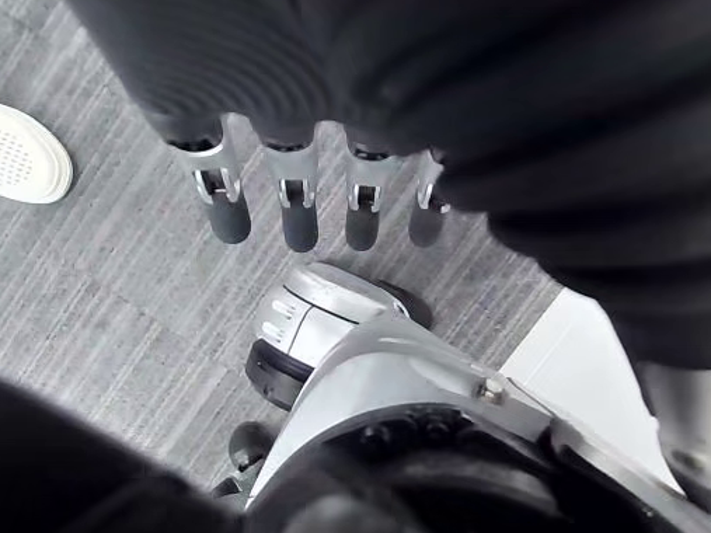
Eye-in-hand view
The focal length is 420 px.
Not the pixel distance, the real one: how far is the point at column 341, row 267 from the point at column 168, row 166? 10.2 in
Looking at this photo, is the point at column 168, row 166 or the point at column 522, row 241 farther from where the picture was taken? the point at column 168, row 166
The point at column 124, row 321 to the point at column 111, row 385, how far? 3.7 in
